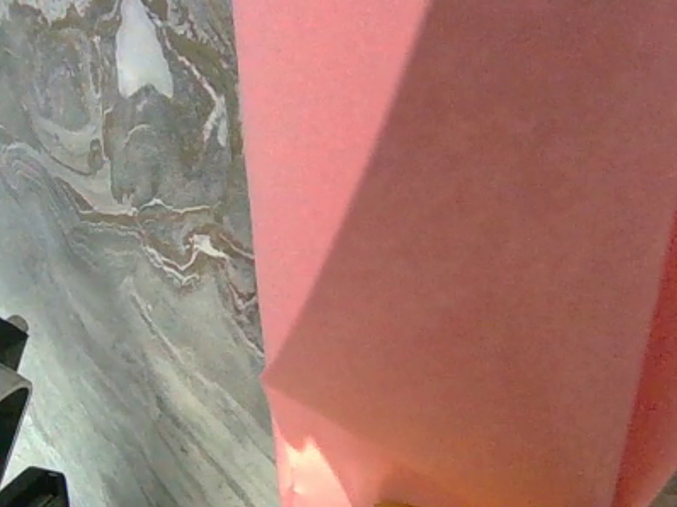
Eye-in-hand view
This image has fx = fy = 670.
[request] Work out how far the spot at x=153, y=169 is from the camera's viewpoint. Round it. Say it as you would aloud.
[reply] Thirteen centimetres.
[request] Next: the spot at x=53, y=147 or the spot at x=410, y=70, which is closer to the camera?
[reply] The spot at x=410, y=70.
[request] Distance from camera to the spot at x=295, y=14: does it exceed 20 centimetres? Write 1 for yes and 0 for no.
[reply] 0
